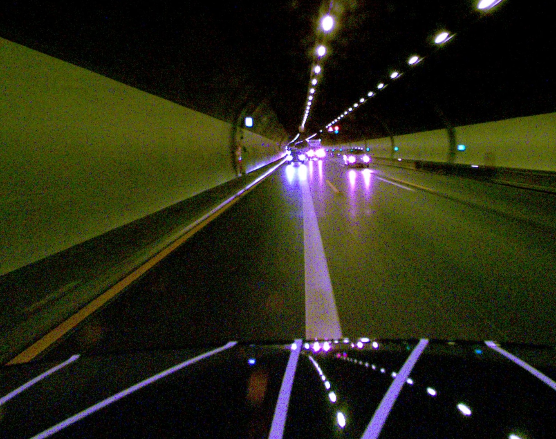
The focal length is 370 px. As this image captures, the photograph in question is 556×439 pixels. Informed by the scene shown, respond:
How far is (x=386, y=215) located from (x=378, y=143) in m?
53.4

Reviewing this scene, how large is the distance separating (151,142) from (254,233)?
13.8 ft

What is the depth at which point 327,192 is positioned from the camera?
45.3ft

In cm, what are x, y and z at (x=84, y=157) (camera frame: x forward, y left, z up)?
(696, 352, 116)

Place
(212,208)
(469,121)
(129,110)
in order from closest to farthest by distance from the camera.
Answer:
(129,110), (212,208), (469,121)

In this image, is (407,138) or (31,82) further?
(407,138)

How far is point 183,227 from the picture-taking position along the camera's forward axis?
27.3ft

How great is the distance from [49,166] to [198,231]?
3102mm

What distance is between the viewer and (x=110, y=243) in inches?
277

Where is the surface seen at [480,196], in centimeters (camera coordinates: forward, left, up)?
(1105, -620, 70)

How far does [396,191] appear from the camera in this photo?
12.9 meters

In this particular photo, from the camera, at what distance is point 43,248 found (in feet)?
18.7

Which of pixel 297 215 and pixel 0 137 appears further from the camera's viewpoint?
pixel 297 215

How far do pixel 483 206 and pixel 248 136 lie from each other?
19564mm

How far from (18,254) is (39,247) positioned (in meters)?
0.41

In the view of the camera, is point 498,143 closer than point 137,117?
No

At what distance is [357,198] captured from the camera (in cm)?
1176

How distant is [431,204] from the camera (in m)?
10.0

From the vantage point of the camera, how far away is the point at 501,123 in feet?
72.7

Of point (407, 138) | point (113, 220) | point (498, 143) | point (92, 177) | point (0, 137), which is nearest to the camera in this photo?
point (0, 137)

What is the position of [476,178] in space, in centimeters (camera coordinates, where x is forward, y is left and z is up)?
(1525, -848, 172)

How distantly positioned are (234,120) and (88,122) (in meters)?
13.7

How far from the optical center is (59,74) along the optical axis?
5.79 metres
